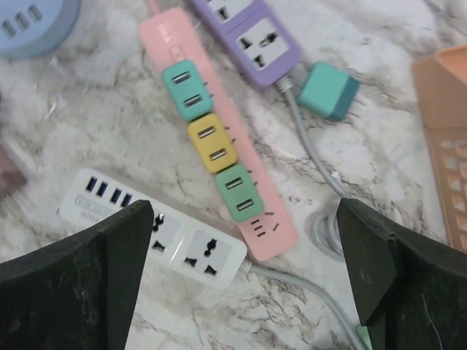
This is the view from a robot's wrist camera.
<question>Gripper shoves the pink plug adapter located at (167, 33) sideways, camera view: which way does it go, left or right?</question>
<answer>left</answer>
<question>From the camera's view, does the white power strip located at (196, 249) add to the count of things on the gripper's right side?</question>
<answer>no</answer>
<question>From the wrist camera's view, on which side of the gripper, left or right, could another object sit while sharing the pink plug adapter located at (167, 33)'s side?</question>
<answer>left</answer>
